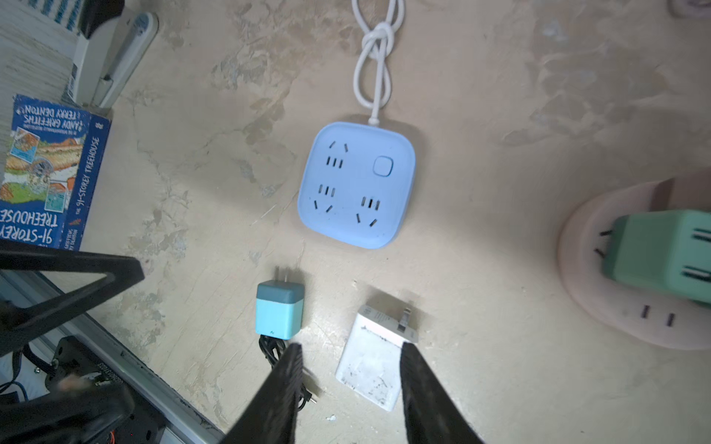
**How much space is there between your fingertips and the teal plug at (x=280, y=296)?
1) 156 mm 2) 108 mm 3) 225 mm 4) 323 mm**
1

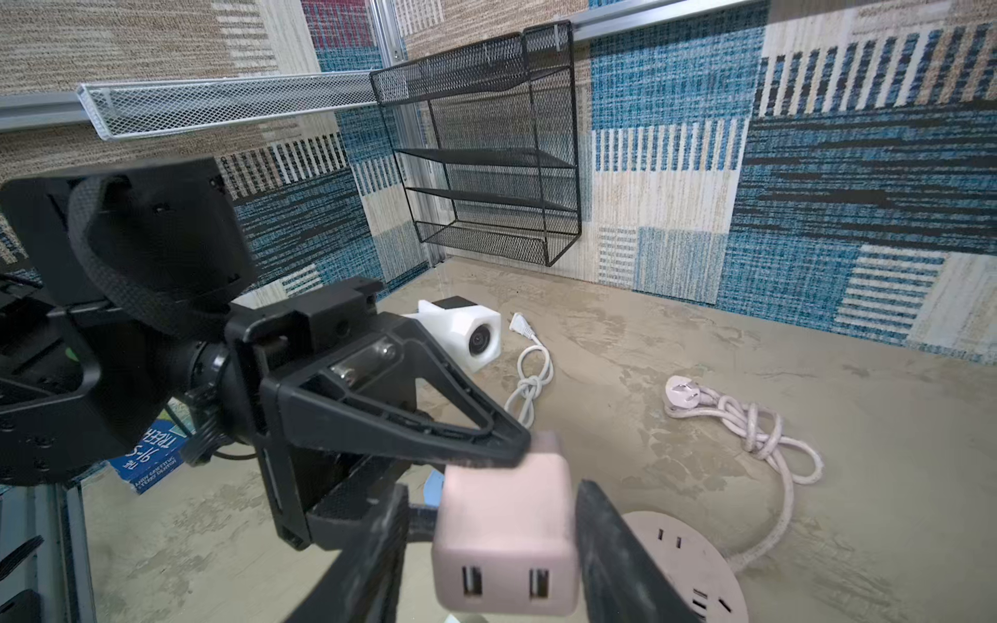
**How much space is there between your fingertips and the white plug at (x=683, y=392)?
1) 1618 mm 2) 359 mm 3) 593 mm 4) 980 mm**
2

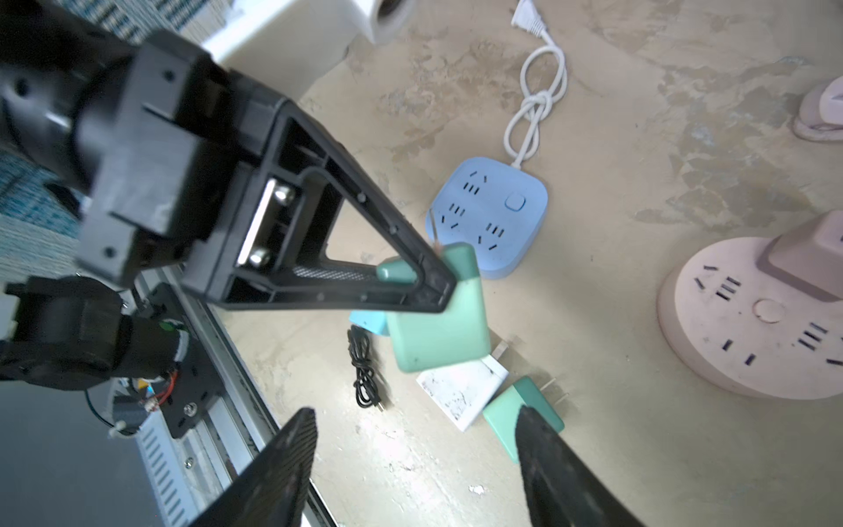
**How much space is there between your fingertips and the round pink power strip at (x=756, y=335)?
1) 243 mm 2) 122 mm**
1

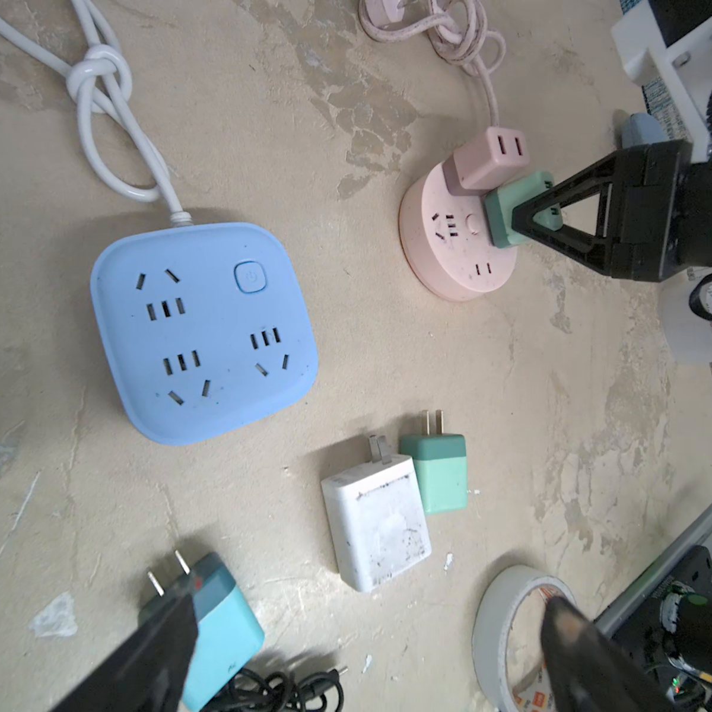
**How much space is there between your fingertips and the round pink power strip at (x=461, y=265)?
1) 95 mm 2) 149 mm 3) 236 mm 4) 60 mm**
3

